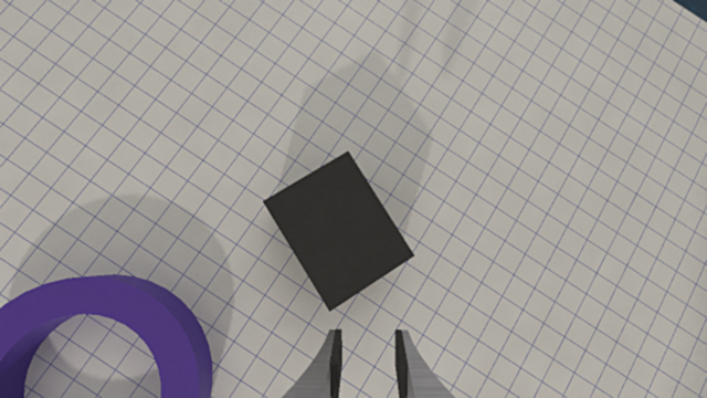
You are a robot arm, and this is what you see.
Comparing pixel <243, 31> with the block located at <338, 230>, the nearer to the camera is the block located at <338, 230>.
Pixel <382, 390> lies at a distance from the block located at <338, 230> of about 9.7 cm.
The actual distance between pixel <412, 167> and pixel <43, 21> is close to 23.2 cm.
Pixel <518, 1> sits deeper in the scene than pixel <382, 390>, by 4.3 cm.
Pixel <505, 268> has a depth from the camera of 22.9 cm.
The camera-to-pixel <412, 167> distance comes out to 23.3 cm.
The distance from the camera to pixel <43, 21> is 22.5 cm.
